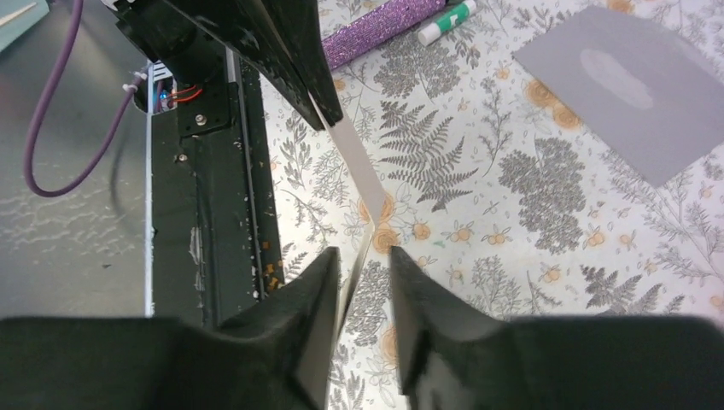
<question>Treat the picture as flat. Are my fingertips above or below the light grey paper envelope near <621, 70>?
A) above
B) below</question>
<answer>B) below</answer>
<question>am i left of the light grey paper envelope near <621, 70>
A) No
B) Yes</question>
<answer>B) Yes</answer>
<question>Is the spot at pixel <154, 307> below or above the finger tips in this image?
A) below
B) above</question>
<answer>A) below</answer>
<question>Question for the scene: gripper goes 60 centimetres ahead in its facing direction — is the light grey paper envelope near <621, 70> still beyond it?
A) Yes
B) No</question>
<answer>B) No</answer>
